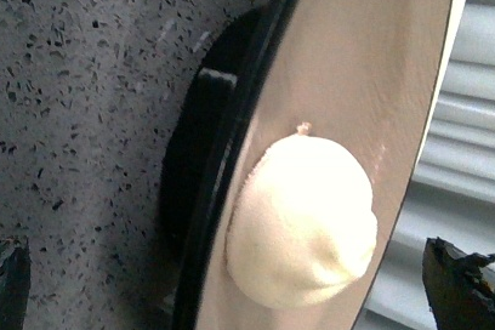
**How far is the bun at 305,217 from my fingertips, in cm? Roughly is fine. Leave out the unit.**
5

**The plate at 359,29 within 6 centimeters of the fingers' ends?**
no

